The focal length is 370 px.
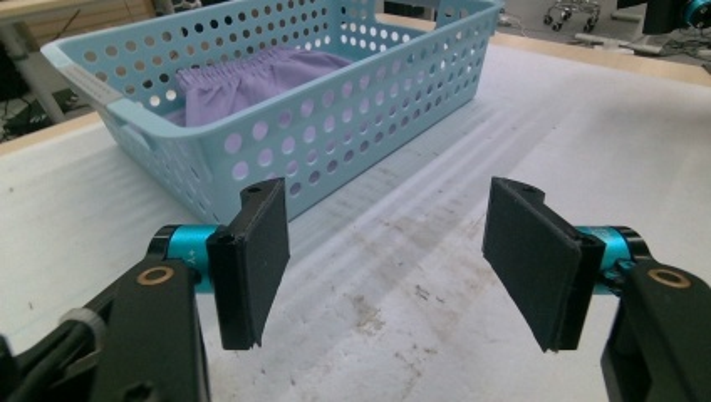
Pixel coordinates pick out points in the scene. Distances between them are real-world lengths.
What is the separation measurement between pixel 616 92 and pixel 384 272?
0.334 m

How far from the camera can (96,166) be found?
11.38 inches

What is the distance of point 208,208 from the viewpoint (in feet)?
0.652

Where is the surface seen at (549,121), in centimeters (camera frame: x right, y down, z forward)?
(17.3, -7.2, 32.5)

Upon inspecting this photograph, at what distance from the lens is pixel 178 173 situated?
209mm

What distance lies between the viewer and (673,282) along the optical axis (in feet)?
0.216

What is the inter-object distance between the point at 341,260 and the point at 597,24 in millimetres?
3310

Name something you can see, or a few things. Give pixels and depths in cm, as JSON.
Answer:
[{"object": "purple cloth", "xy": [243, 79], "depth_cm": 31.9}, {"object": "basket", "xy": [336, 126], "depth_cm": 22.2}, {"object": "white desk cover", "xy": [403, 277], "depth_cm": 19.6}]

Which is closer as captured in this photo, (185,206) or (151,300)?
(151,300)

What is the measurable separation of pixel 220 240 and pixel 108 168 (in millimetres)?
272

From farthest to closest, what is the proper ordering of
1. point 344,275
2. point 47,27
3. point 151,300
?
point 47,27 > point 344,275 > point 151,300

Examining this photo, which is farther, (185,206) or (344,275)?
(185,206)

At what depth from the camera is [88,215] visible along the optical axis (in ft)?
0.796

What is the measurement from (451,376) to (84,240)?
226mm

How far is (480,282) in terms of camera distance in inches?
7.57

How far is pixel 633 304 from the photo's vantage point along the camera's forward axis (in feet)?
0.212

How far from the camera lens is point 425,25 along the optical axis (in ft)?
1.910

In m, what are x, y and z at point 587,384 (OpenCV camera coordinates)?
(0.097, 0.077, 0.150)
